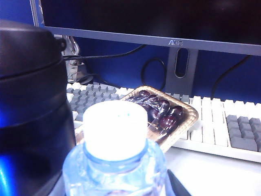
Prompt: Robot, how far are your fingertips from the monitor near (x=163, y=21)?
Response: about 286 mm

